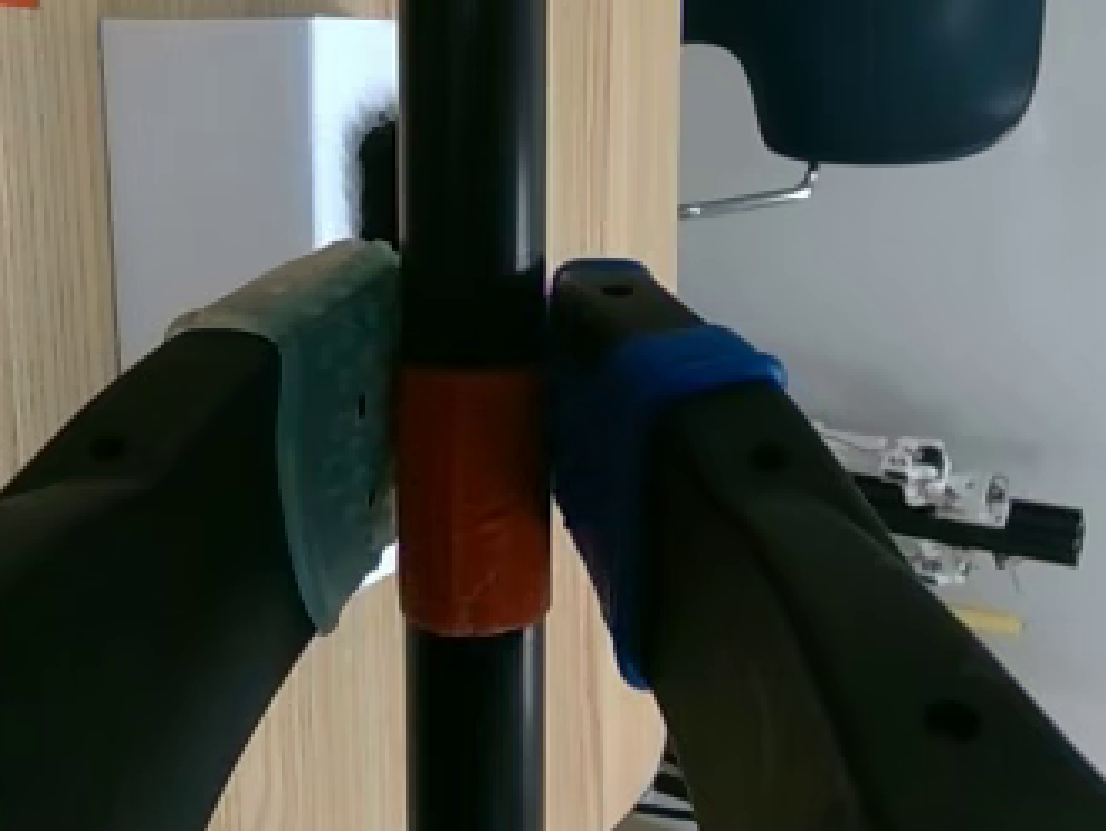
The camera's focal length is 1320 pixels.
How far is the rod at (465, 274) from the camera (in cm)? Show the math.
Physical size ≈ 1.3 cm
Edges: (399, 274), (544, 274)
Apparent size = 544 - 399 = 145 px
Distance from the camera = focal length × physical size / apparent size = 1320 × 1.3 / 145 = 11.8 cm
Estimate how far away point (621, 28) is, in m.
0.615
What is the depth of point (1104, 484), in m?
1.974
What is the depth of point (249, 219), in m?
0.340
